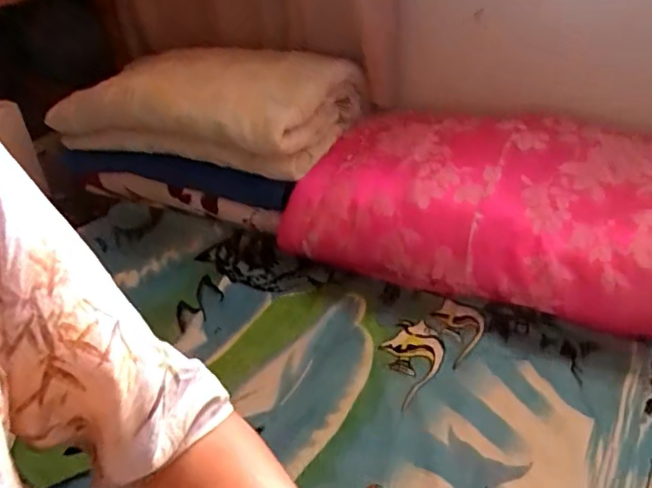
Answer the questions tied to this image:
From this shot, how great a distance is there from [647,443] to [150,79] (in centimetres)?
90.9

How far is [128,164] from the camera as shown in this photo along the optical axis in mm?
1050

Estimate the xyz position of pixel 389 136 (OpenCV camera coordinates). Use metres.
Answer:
(0.102, -0.171, 0.937)

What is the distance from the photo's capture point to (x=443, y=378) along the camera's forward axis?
734 millimetres

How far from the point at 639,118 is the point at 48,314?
50.98 inches

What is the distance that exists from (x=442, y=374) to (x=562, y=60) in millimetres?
749

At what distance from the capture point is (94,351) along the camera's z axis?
0.299 metres

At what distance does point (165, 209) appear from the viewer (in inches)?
42.58

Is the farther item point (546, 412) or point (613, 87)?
point (613, 87)

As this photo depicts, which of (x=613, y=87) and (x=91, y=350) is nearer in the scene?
(x=91, y=350)

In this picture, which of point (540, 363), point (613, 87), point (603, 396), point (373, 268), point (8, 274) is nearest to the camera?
point (8, 274)

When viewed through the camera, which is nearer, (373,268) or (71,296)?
(71,296)

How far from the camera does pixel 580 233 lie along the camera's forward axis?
75.6 centimetres

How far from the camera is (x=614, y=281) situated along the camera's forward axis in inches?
27.68

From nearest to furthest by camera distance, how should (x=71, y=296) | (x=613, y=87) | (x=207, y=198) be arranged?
(x=71, y=296) < (x=207, y=198) < (x=613, y=87)

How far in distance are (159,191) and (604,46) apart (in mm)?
831

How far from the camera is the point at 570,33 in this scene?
3.466 feet

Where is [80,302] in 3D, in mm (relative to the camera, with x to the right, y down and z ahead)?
(-118, 28, 292)

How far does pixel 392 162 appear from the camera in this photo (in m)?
0.888

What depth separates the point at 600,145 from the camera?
84.2 centimetres

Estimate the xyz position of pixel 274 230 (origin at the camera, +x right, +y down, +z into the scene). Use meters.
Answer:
(-0.081, -0.022, 0.955)

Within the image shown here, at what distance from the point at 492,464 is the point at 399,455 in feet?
0.336

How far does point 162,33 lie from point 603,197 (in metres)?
0.895
